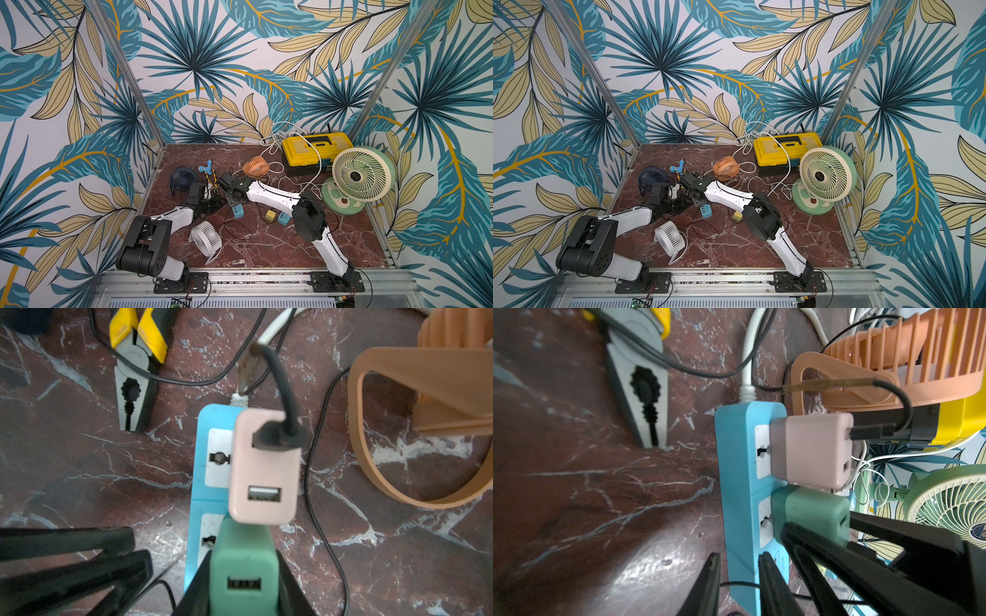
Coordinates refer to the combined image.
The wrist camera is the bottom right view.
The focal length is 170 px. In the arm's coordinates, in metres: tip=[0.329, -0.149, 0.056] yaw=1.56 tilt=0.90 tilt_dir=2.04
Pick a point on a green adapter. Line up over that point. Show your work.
Green adapter: pixel (813, 511)
Where the gripper would land: (696, 533)
Error right in the image ~ 0.042 m
Error up in the image ~ 0.020 m
Image right, in the arm's axes = (cos(yaw), sin(yaw)) = (cos(1.56), sin(1.56)) = (0.011, 1.000)
Image up, in the arm's axes = (-sin(yaw), cos(yaw)) = (-1.000, 0.011)
Move = error right * image right + error up * image up = 0.042 * (0.011, 1.000) + 0.020 * (-1.000, 0.011) = (-0.020, 0.042) m
Goal = tip + move = (0.329, -0.149) + (-0.020, 0.042) = (0.309, -0.107) m
Length of the move = sqrt((-0.020)**2 + 0.042**2) = 0.047 m
Lined up already (within 0.02 m)? 0.047 >= 0.02, so no
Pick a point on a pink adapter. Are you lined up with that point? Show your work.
Pink adapter: pixel (810, 449)
Where the gripper would land: (696, 533)
Error right in the image ~ 0.040 m
Error up in the image ~ 0.056 m
Image right, in the arm's axes = (cos(yaw), sin(yaw)) = (cos(1.56), sin(1.56)) = (0.011, 1.000)
Image up, in the arm's axes = (-sin(yaw), cos(yaw)) = (-1.000, 0.011)
Move = error right * image right + error up * image up = 0.040 * (0.011, 1.000) + 0.056 * (-1.000, 0.011) = (-0.056, 0.041) m
Goal = tip + move = (0.329, -0.149) + (-0.056, 0.041) = (0.273, -0.108) m
Length of the move = sqrt((-0.056)**2 + 0.041**2) = 0.069 m
Lined up (within 0.02 m)? 0.069 >= 0.02, so no
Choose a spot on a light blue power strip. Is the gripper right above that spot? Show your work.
Light blue power strip: pixel (738, 473)
Where the gripper would land: (696, 533)
Error right in the image ~ 0.021 m
Error up in the image ~ 0.040 m
Image right, in the arm's axes = (cos(yaw), sin(yaw)) = (cos(1.56), sin(1.56)) = (0.011, 1.000)
Image up, in the arm's axes = (-sin(yaw), cos(yaw)) = (-1.000, 0.011)
Move = error right * image right + error up * image up = 0.021 * (0.011, 1.000) + 0.040 * (-1.000, 0.011) = (-0.040, 0.021) m
Goal = tip + move = (0.329, -0.149) + (-0.040, 0.021) = (0.289, -0.128) m
Length of the move = sqrt((-0.040)**2 + 0.021**2) = 0.045 m
Lined up (within 0.02 m)? 0.045 >= 0.02, so no
